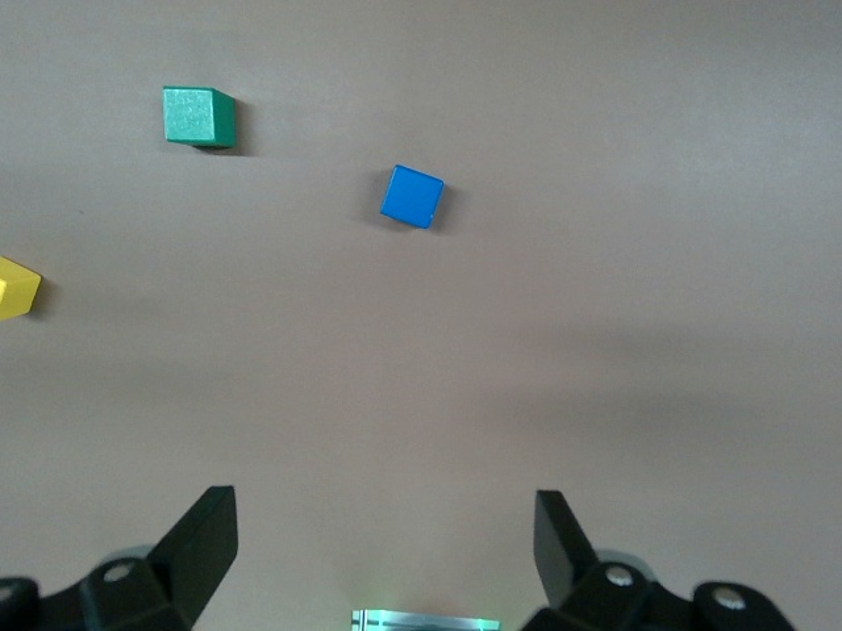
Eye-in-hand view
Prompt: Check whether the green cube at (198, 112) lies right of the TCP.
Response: No.

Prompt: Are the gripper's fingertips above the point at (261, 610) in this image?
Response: Yes.

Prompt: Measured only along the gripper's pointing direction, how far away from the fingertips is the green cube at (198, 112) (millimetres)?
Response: 341 mm.

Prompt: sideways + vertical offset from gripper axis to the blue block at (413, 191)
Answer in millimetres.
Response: Right 4 mm, up 143 mm.

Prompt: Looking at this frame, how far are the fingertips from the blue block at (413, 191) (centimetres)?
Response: 37.6 cm.

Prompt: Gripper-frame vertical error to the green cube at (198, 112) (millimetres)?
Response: Up 215 mm.

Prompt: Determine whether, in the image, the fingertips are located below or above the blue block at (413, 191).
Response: Below.

